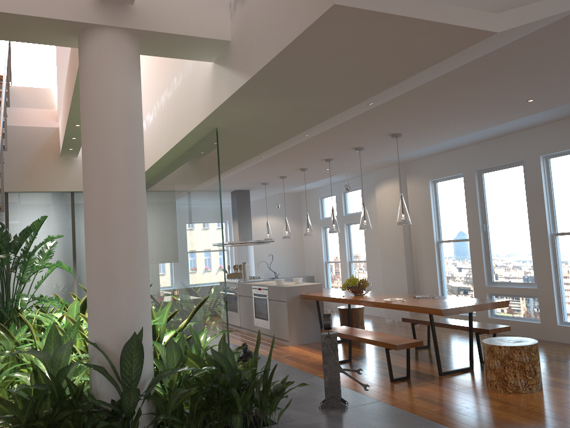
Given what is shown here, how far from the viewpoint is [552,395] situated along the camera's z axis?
429 cm

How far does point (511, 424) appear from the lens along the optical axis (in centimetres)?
369

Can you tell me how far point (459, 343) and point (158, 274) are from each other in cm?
392

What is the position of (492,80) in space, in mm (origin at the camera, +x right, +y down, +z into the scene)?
(1579, -1015, 3926)

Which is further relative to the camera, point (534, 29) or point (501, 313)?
point (501, 313)

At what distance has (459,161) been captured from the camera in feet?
25.6

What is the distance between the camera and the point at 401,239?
8.89 meters

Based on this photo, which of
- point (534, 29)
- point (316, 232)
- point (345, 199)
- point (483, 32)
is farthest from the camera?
point (316, 232)

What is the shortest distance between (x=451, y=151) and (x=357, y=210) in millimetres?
2862

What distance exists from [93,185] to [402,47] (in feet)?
5.58

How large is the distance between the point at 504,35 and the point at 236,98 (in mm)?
1504

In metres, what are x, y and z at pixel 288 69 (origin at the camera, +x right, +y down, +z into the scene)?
(0.02, -0.75, 2.66)

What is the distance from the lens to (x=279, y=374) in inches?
160

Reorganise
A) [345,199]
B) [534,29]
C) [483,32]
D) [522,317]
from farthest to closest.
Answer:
[345,199]
[522,317]
[534,29]
[483,32]

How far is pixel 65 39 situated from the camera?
9.31 feet

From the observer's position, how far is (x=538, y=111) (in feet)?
16.4

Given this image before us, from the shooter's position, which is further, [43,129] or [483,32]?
[43,129]

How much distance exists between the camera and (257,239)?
1191 cm

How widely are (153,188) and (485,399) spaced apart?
3.95m

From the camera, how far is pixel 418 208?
8.68 metres

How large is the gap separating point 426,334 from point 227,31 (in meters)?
5.83

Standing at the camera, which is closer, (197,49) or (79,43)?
(79,43)

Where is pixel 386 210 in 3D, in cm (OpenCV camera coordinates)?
(182, -6, 926)
